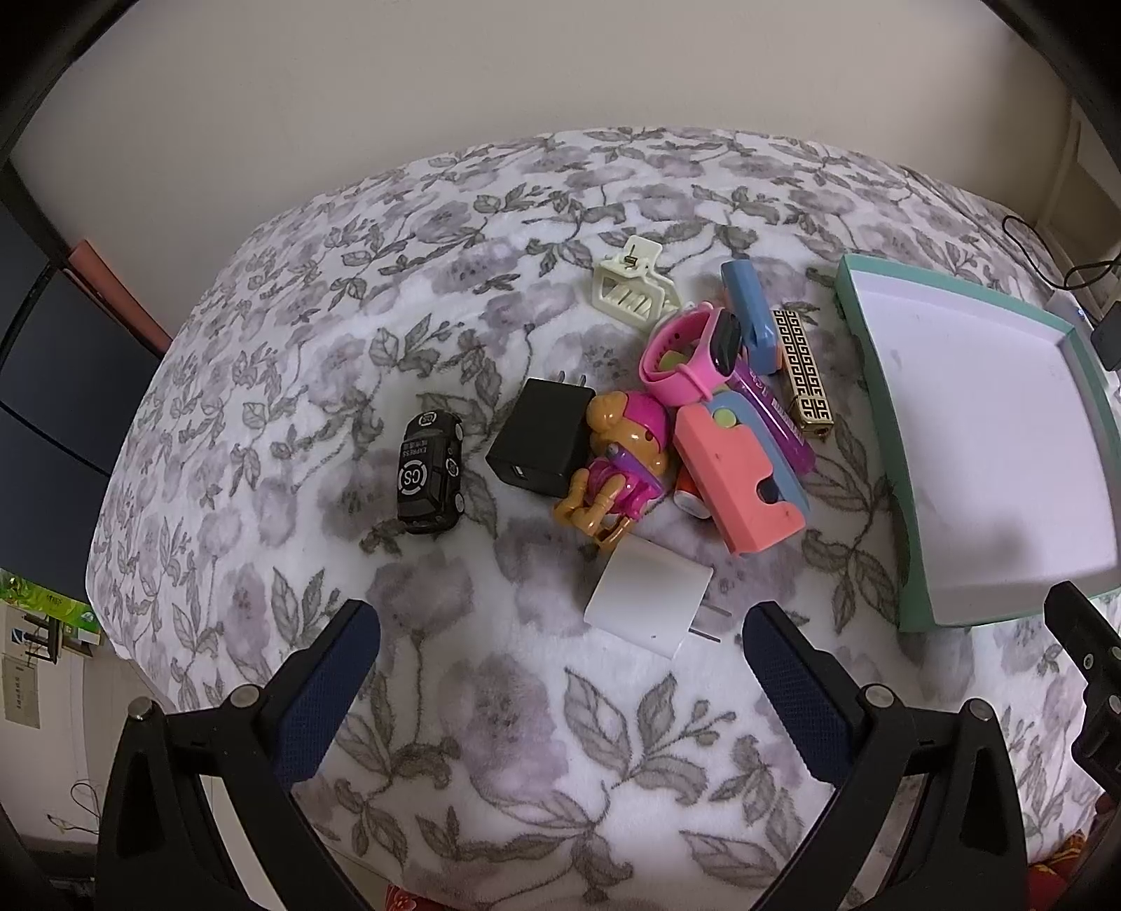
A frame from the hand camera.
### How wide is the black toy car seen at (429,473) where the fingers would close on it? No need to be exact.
3 centimetres.

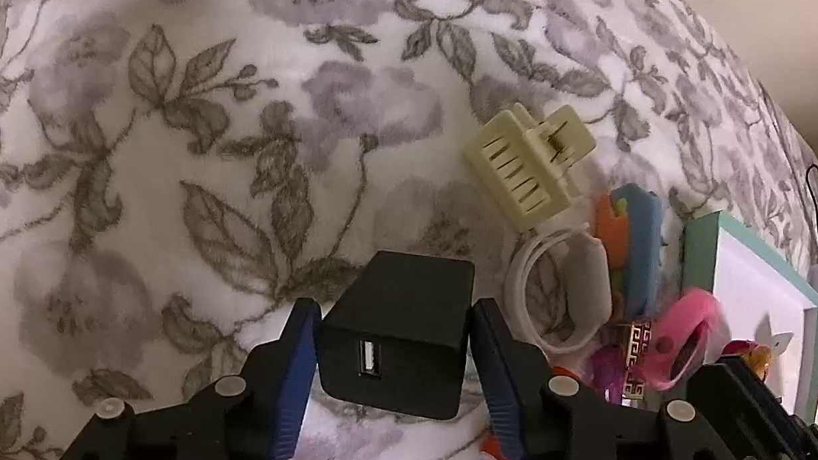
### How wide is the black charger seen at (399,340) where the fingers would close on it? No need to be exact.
4 centimetres.

